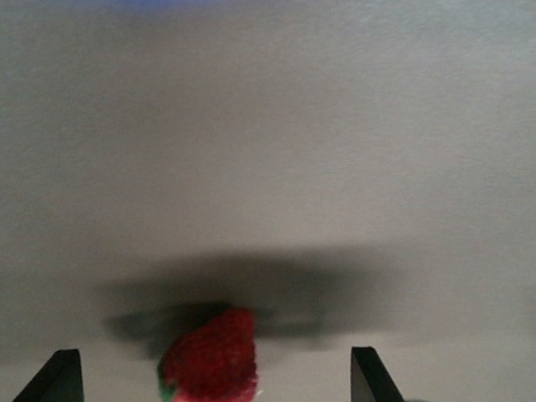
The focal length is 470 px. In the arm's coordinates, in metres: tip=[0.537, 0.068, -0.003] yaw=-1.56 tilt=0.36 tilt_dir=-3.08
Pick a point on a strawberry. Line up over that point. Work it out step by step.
Strawberry: pixel (210, 369)
Going straight down, the gripper lands at: (217, 356)
Gap right in the picture: about -0.001 m
Gap up in the picture: about 0.012 m (measured in the arm's xy plane; from this camera angle, the point appears below the landing spot)
Picture right, in the arm's axes = (cos(yaw), sin(yaw)) = (cos(-1.56), sin(-1.56)) = (0.011, -1.000)
Picture up, in the arm's axes = (-sin(yaw), cos(yaw)) = (1.000, 0.011)
Move = gap right * picture right + gap up * picture up = -0.001 * (0.011, -1.000) + 0.012 * (1.000, 0.011) = (0.012, 0.001) m
New position = tip + move = (0.537, 0.068) + (0.012, 0.001) = (0.549, 0.069) m
Distance to move = sqrt(0.012^2 + 0.001^2) = 0.012 m
Already lined up (within 0.02 m)? 0.012 < 0.02, so yes
